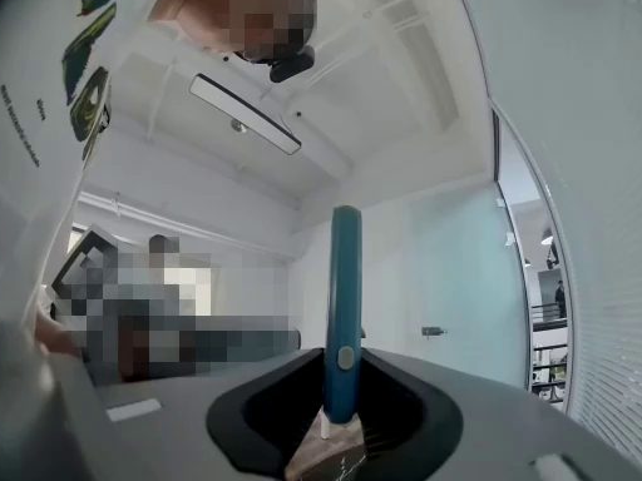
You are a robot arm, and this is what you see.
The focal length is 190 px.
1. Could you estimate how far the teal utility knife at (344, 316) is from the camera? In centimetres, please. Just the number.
9
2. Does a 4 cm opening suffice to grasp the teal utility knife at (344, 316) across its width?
Yes.
